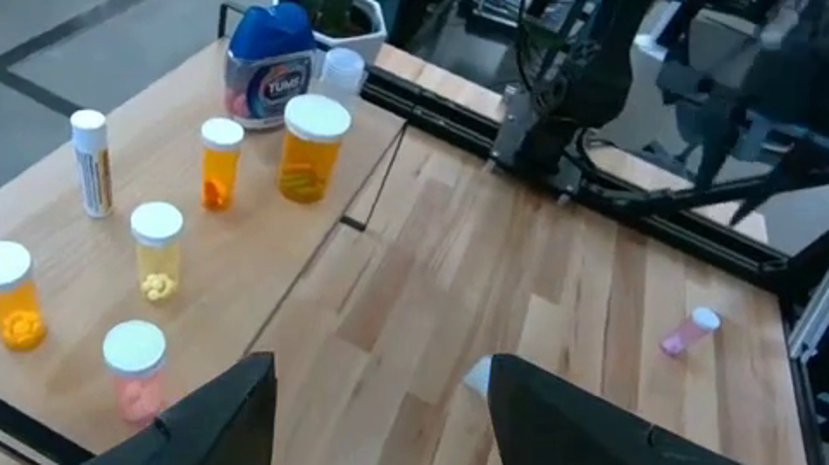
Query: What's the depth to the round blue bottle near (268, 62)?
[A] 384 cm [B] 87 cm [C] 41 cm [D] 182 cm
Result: [C] 41 cm
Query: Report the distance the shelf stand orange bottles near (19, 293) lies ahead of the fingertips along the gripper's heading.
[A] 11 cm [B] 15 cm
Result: [B] 15 cm
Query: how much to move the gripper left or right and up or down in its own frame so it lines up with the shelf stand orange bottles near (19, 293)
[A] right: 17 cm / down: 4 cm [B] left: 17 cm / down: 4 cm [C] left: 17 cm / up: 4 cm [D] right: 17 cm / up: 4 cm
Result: [B] left: 17 cm / down: 4 cm
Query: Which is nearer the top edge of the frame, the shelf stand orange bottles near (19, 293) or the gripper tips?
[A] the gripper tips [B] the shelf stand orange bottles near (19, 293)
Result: [B] the shelf stand orange bottles near (19, 293)
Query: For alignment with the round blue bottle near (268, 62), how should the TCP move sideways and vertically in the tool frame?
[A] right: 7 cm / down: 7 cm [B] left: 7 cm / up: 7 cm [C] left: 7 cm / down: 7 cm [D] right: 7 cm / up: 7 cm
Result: [B] left: 7 cm / up: 7 cm
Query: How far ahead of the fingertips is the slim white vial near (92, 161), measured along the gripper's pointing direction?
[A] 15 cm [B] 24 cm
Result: [B] 24 cm
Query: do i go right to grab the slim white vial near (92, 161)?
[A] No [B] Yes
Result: [A] No
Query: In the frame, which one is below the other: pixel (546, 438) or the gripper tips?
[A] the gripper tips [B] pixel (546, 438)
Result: [B] pixel (546, 438)
